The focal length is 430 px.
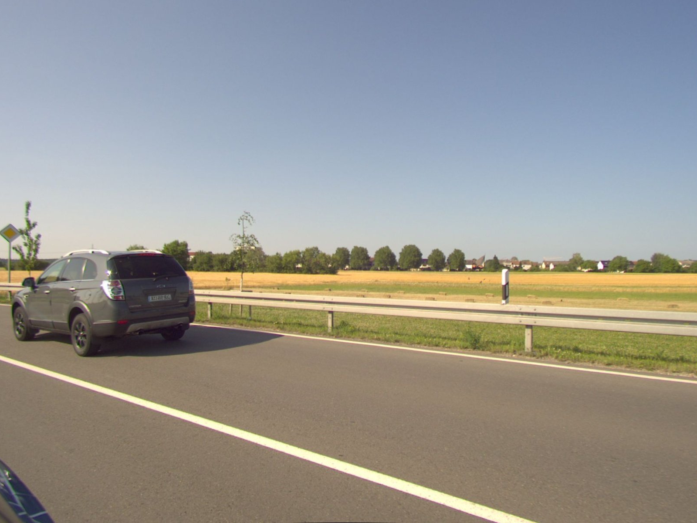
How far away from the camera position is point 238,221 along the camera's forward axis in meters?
15.1

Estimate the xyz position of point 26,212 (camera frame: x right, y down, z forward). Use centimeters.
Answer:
(-1672, -247, 2249)

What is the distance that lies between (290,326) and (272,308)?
853 mm

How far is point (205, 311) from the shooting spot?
6.72 m

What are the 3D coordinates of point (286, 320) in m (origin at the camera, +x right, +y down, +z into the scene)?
(-1.64, 1.51, 11.46)

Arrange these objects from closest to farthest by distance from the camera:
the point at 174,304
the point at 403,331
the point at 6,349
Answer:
1. the point at 174,304
2. the point at 6,349
3. the point at 403,331

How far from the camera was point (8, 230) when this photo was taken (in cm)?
1915

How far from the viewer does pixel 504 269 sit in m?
7.16

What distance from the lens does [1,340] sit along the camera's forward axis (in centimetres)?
900

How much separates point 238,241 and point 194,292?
26.2 ft

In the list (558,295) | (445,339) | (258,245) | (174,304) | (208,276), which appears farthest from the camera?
(558,295)

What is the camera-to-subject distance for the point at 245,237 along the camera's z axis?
14.2m

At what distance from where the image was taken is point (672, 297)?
55.1m

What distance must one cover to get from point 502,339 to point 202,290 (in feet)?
63.6

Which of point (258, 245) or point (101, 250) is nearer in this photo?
point (101, 250)

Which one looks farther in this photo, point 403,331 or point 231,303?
point 403,331

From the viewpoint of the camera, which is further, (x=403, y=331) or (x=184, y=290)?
(x=403, y=331)

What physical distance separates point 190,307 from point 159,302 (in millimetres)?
444

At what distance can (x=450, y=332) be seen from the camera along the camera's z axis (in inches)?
981

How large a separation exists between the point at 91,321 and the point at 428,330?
20.6 metres

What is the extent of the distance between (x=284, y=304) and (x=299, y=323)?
1097mm

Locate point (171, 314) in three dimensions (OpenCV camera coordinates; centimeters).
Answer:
(-257, 75, 631)

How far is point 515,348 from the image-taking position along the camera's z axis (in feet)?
66.6
